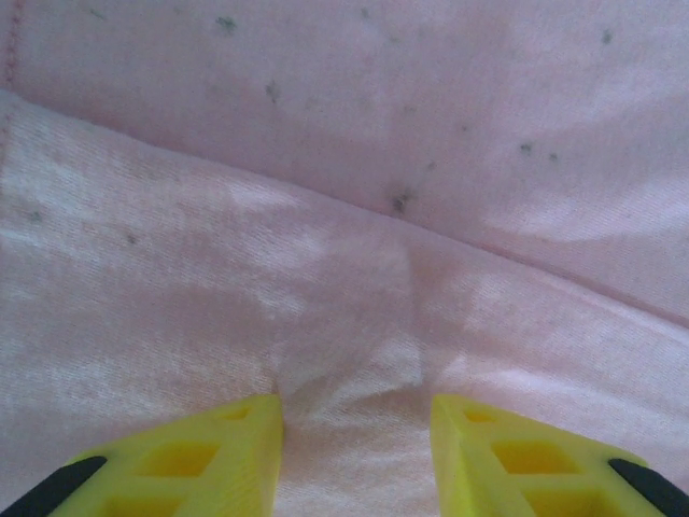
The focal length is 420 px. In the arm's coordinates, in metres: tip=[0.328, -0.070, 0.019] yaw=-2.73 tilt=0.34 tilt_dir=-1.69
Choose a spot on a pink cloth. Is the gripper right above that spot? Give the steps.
Pink cloth: pixel (345, 215)
Spot straight below the gripper: (351, 407)
Error right in the image ~ 0.000 m
Error up in the image ~ 0.044 m
Image right, in the arm's axes = (cos(yaw), sin(yaw)) = (cos(-2.73), sin(-2.73)) = (-0.916, -0.400)
Image up, in the arm's axes = (-sin(yaw), cos(yaw)) = (0.400, -0.916)
Move = error right * image right + error up * image up = 0.000 * (-0.916, -0.400) + 0.044 * (0.400, -0.916) = (0.018, -0.040) m
Goal = tip + move = (0.328, -0.070) + (0.018, -0.040) = (0.346, -0.110) m
Distance to move = sqrt(0.018**2 + (-0.040)**2) = 0.044 m
Lined up (within 0.02 m)? 0.044 >= 0.02, so no
